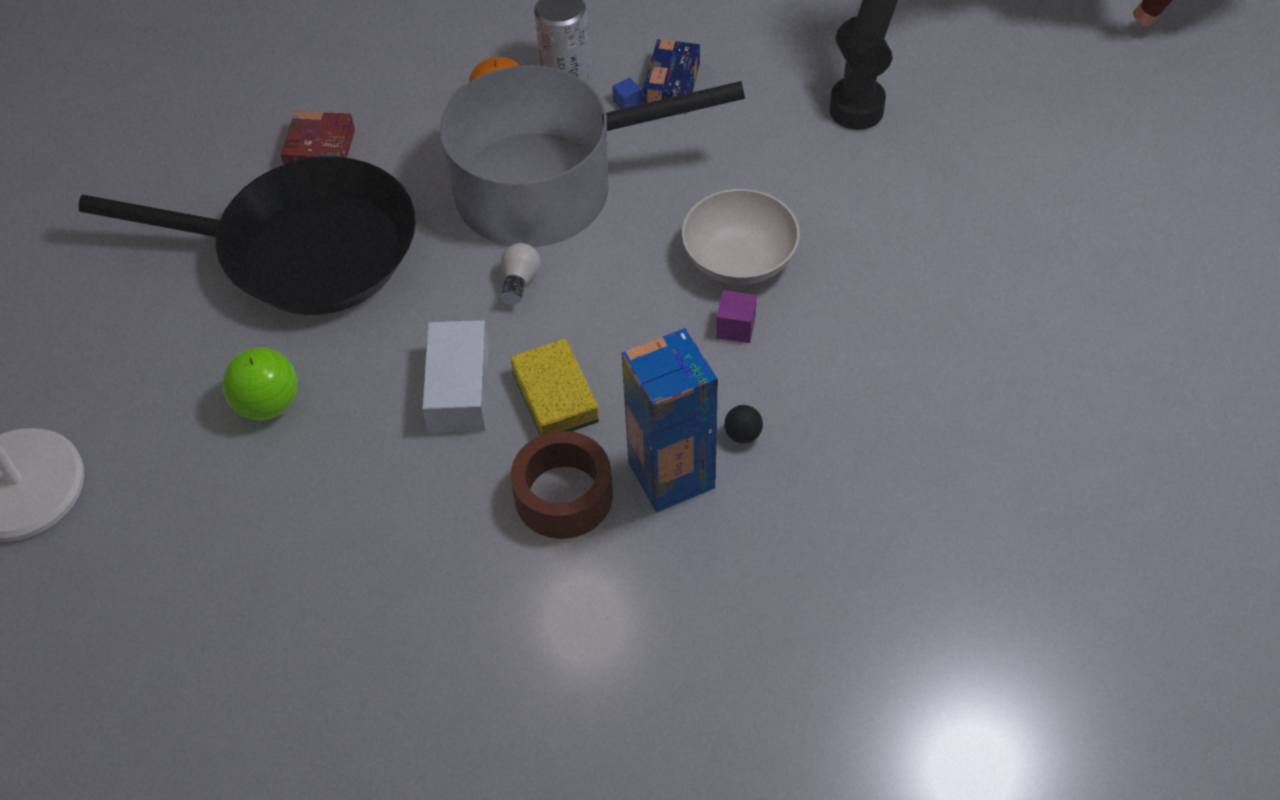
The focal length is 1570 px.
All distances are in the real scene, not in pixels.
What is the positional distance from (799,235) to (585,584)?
50.3 centimetres

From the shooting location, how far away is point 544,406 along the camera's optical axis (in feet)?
5.688

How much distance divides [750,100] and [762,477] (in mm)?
584

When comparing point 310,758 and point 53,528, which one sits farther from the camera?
point 53,528

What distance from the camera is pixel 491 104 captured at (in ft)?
6.434

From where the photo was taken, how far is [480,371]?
1743 mm

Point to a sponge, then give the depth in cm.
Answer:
(554, 388), 174.8 cm

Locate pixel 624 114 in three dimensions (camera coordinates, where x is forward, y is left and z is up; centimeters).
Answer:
(187.3, 1.9, 34.1)

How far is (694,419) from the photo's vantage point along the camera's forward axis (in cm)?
157.6

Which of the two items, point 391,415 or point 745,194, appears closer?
point 391,415

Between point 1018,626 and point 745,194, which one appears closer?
point 1018,626

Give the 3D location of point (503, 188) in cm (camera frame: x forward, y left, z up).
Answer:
(182.4, 15.9, 24.6)

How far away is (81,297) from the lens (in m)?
1.884

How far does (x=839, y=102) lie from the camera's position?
199.1 centimetres

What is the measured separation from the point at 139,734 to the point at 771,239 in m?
0.907

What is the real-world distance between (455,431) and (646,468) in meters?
0.240

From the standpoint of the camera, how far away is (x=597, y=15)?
2.151 m

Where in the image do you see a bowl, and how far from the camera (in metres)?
[740,236], 1.906 metres

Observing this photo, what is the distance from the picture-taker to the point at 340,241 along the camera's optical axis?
191.9cm
